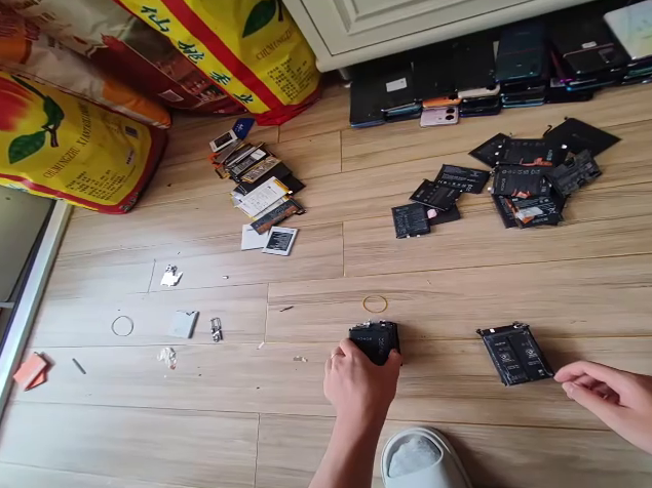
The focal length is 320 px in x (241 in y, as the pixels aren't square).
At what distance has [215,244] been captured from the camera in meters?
0.76

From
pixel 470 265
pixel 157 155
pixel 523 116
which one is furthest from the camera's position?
pixel 157 155

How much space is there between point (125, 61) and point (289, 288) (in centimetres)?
72.2

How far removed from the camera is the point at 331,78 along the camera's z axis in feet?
2.58

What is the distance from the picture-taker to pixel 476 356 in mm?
454

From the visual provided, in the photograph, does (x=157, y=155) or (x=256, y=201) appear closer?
(x=256, y=201)

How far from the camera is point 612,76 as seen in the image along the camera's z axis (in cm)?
47.0

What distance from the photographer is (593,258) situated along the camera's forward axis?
43.2cm

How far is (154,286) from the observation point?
80.3 centimetres

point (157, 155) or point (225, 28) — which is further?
point (157, 155)

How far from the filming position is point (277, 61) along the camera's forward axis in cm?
66.2

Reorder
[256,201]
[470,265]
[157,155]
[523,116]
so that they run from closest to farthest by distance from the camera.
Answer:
[470,265] < [523,116] < [256,201] < [157,155]

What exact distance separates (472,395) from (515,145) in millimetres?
525

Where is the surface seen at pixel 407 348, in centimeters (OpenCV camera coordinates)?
(13.4, 22.6, 49.9)

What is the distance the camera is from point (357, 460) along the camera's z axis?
31.9 cm

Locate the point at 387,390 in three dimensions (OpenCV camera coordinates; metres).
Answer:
(0.080, 0.249, 0.393)

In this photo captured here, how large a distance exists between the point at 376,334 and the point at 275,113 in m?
0.69

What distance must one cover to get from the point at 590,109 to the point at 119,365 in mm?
1153

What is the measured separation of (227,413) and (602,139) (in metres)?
0.91

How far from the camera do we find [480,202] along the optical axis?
0.53 meters

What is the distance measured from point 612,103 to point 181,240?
935 mm

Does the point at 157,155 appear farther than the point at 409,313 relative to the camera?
Yes

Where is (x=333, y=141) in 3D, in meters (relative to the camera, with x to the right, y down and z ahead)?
(0.023, -0.301, 0.726)
